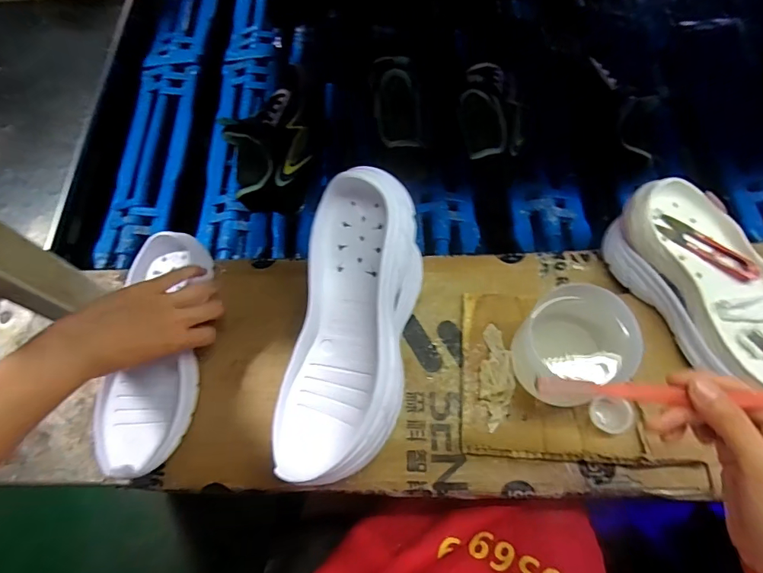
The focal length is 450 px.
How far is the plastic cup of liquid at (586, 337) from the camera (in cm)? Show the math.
Endpoints: (511, 345), (644, 345)
True span ≈ 12.4 cm
Span in the image = 644 - 511 = 133 px
Depth = focal length × true span / span in the image = 450 × 12.4 / 133 = 42.0 cm
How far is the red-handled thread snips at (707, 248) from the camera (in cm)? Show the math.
Endpoints: (655, 217), (757, 278)
True span ≈ 11.5 cm
Span in the image = √((757 - 655)² + (278 - 217)²) = 119 px
Depth = focal length × true span / span in the image = 450 × 11.5 / 119 = 43.5 cm
